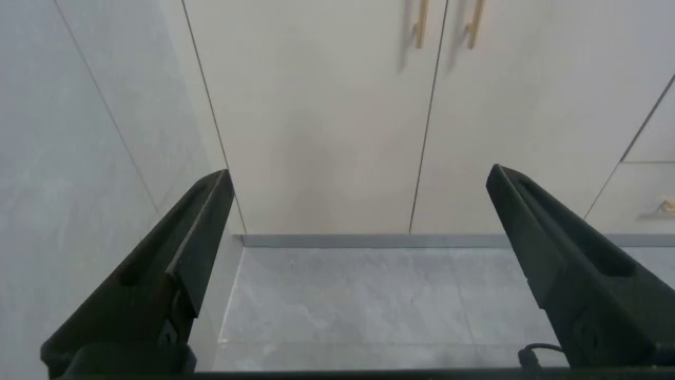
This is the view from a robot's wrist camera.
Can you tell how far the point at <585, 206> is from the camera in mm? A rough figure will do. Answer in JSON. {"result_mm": 722}
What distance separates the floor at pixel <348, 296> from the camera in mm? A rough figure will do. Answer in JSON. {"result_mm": 775}
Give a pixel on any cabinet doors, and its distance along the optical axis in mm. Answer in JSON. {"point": [315, 116], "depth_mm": 579}
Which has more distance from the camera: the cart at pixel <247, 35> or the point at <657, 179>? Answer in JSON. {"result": null}
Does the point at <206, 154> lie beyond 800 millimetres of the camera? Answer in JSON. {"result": false}
